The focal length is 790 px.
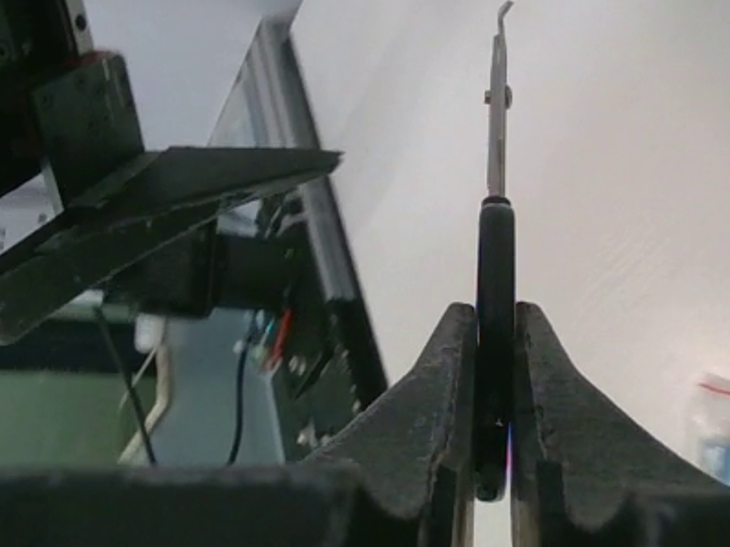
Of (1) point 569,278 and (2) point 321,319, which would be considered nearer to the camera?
(1) point 569,278

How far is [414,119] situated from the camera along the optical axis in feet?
1.745

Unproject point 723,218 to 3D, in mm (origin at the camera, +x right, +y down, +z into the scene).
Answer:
(143, -22, 296)

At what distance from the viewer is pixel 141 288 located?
57.6 cm

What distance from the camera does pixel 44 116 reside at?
26.6cm

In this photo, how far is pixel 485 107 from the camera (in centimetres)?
45.5

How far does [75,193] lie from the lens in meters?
0.282

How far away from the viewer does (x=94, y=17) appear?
31.31 inches

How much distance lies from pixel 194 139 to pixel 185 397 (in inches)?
11.37

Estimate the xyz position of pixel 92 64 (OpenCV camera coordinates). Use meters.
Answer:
(-0.091, -0.071, 0.282)

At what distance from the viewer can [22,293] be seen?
0.249 metres

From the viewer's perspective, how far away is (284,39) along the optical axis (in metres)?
0.812

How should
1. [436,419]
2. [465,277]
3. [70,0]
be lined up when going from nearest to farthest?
[436,419]
[70,0]
[465,277]

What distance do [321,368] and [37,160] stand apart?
1.149 feet

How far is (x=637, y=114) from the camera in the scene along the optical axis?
345 mm

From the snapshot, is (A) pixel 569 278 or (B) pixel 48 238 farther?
(A) pixel 569 278

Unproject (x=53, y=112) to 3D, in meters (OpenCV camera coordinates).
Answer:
(-0.098, -0.052, 0.269)

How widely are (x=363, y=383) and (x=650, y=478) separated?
1.602 feet

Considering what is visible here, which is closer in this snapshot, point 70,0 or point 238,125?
point 70,0

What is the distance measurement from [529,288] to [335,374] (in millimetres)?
215

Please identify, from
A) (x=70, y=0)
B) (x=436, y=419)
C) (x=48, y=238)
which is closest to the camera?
(x=436, y=419)

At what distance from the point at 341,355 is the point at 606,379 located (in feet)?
0.849

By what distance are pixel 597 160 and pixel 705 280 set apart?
90 mm
